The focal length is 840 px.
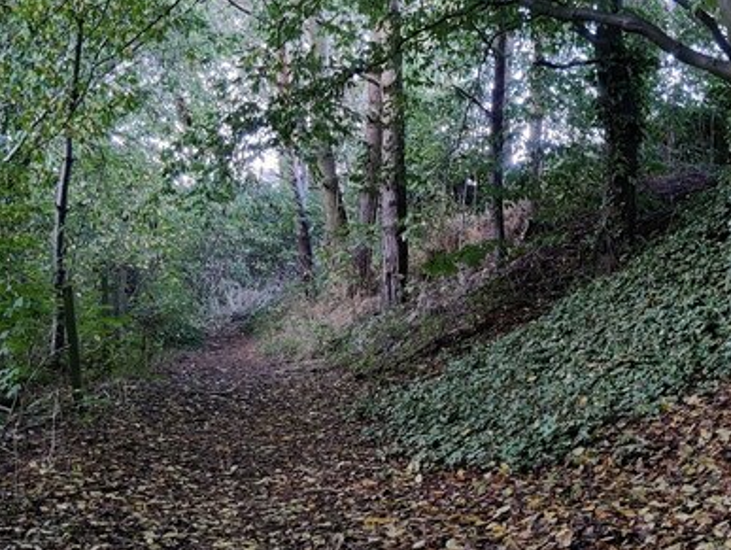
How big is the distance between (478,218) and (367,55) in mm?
7250

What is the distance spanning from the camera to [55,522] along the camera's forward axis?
683 centimetres

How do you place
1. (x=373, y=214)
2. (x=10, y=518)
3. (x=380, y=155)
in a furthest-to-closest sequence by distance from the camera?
(x=373, y=214)
(x=380, y=155)
(x=10, y=518)

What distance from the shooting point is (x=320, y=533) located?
701 cm

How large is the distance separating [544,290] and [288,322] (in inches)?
438

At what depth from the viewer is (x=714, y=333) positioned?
8610 millimetres

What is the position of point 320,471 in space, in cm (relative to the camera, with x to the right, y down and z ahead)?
(-48, 215, 912)

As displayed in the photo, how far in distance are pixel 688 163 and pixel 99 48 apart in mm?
10416

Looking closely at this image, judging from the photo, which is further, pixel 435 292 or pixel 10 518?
pixel 435 292

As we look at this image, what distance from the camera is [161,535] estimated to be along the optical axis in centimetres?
692

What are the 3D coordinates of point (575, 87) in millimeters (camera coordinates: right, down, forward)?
(3440, -3016, 13782)

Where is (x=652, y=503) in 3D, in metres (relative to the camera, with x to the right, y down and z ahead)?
(2.20, 1.75, 6.12)

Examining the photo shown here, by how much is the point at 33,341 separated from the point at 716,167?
11.4m

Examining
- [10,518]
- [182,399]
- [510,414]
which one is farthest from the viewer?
[182,399]

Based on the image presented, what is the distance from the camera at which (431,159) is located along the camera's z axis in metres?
16.2

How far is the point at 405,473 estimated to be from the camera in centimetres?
861

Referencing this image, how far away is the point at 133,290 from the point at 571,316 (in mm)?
13870

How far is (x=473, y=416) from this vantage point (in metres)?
9.55

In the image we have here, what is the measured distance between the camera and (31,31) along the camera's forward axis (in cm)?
1000

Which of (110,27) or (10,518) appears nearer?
(10,518)

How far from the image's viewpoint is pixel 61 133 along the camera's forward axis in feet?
32.2

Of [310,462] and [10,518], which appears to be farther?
[310,462]

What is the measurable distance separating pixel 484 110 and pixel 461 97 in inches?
19.6
